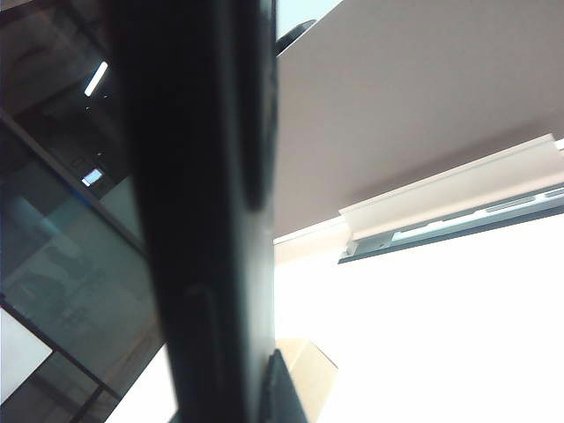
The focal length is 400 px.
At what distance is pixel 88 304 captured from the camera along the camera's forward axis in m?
2.850

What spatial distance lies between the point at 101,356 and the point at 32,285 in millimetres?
673

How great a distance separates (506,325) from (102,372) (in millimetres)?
2977

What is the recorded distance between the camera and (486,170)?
0.591 meters

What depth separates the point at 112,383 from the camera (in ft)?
9.162

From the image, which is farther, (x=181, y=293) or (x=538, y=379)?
(x=538, y=379)

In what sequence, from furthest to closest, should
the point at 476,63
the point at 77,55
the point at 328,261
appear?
the point at 77,55 → the point at 328,261 → the point at 476,63

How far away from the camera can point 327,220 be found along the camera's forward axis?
0.859 m

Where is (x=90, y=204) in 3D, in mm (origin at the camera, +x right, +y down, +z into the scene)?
(-1485, -41, 3038)

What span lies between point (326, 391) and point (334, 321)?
0.125 metres

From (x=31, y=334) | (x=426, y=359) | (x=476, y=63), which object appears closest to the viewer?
(x=426, y=359)

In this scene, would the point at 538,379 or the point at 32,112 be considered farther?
the point at 32,112

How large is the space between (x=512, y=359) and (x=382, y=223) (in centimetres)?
37.2

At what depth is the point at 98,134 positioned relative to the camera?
322.3 cm

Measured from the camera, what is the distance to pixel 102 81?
3346mm

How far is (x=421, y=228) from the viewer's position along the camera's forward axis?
654 millimetres

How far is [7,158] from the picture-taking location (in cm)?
278.6

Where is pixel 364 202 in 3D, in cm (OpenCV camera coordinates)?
(14.2, -1.5, 73.6)

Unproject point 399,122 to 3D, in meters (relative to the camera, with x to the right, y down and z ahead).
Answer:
(0.179, -0.139, 0.637)

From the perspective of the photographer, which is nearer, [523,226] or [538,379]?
[538,379]

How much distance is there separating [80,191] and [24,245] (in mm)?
535

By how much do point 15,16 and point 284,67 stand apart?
3.244 m

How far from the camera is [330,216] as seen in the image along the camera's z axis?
0.843 metres
